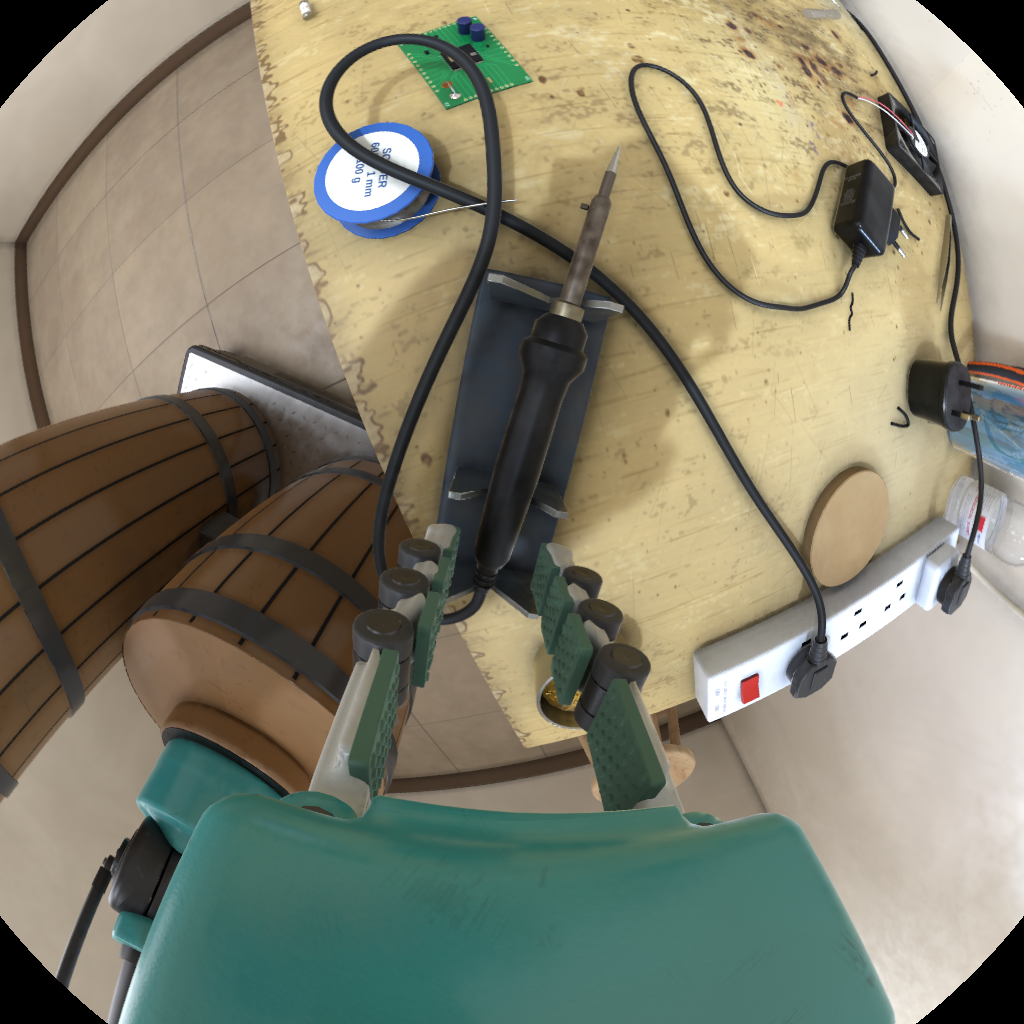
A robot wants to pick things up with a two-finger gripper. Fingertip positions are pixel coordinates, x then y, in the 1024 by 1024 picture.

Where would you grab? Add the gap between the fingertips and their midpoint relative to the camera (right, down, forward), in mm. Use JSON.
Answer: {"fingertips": [[942, 442], [950, 346]], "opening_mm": 71, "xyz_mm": [311, -83, 145]}

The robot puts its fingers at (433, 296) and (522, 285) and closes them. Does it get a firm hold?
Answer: Yes

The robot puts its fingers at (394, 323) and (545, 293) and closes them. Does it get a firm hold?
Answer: No

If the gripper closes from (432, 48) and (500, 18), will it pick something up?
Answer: Yes

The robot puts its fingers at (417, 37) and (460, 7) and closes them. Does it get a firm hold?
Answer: No

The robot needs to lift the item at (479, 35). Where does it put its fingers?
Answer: [[448, 45], [492, 24]]

